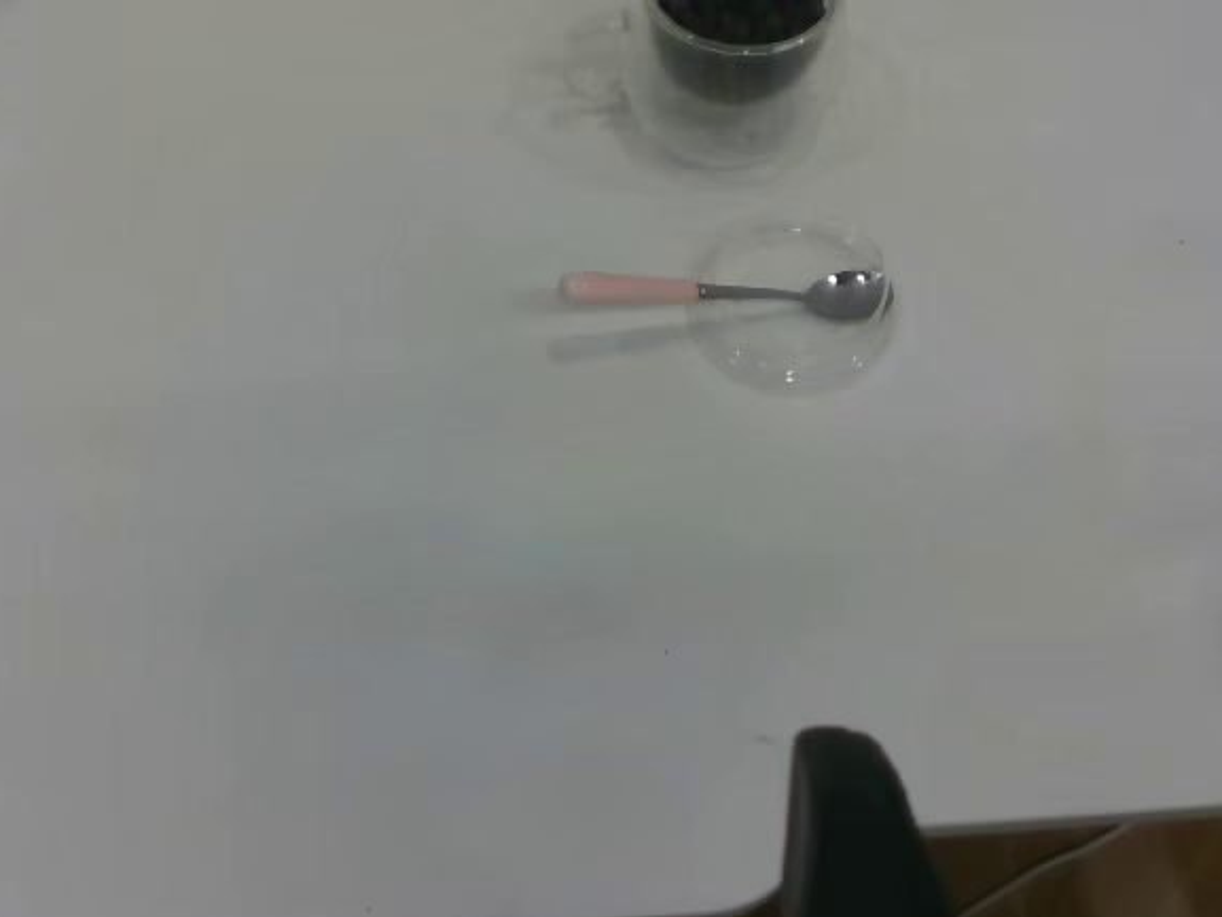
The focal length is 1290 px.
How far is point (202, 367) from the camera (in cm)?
55.2
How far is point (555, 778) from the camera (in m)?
0.47
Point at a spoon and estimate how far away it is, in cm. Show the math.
Pixel: (848, 295)
Endpoints: (568, 299), (884, 294)
Size in the image = sqrt((884 - 568)^2 + (299 - 294)^2) = 316 px
Real size: about 13.6 cm
Distance from the camera = focal length * real size / size in the image = 1290 * 13.6 / 316 = 55.5 cm
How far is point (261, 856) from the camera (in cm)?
46.3
